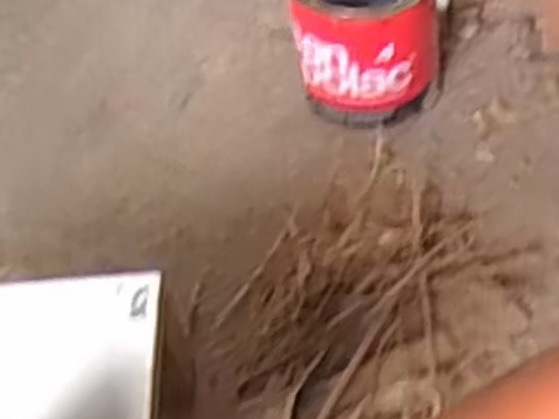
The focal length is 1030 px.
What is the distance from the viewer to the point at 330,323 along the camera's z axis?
35.93 inches

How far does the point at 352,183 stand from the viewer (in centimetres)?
103.2

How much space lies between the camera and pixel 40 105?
113.7 centimetres

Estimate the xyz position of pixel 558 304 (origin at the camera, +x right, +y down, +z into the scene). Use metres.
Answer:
(0.254, 0.087, 0.922)

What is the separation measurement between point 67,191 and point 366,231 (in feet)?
1.010

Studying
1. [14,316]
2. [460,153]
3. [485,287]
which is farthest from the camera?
[460,153]

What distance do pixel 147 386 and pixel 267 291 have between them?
0.266 meters

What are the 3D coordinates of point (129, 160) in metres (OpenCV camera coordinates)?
(-0.149, -0.051, 1.073)

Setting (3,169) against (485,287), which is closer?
(485,287)

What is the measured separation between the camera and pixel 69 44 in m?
1.187

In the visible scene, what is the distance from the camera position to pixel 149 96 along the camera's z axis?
1130 millimetres

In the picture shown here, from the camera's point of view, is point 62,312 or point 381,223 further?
point 381,223

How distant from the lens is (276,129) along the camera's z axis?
107.1 centimetres

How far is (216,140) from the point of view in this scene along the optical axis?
3.537 feet

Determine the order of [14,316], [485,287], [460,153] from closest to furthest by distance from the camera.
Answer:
[14,316], [485,287], [460,153]

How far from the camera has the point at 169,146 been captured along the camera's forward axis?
108.4cm

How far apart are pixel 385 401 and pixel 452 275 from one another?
147 millimetres

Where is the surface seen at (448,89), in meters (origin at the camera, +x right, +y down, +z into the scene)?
(0.182, -0.128, 1.092)

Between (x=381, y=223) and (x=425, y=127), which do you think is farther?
(x=425, y=127)

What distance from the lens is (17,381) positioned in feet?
2.233

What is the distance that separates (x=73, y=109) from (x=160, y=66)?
0.106 m

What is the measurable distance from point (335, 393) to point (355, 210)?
0.655 ft

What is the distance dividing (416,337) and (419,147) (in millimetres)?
233
